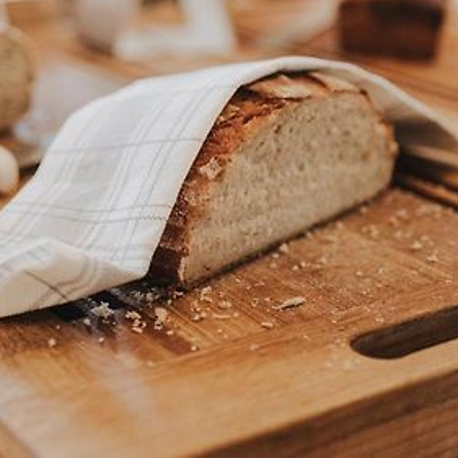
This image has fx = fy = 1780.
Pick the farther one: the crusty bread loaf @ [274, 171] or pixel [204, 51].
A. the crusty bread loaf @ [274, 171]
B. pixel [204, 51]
B.
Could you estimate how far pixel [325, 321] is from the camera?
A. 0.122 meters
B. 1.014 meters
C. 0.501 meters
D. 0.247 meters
B.
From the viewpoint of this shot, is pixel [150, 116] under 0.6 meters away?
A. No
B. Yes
A.
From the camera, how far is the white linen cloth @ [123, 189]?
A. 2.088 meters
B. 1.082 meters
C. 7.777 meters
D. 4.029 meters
B.
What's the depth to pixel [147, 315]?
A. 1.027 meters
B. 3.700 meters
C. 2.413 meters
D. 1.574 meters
A.
